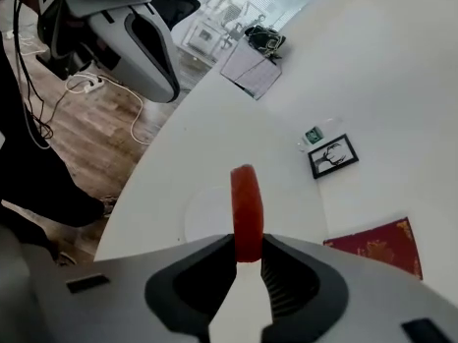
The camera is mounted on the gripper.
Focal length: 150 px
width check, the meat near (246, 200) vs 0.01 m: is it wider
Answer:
Yes.
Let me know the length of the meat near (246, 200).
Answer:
Probably 0.071 m.
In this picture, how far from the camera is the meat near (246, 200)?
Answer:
0.100 m or so.
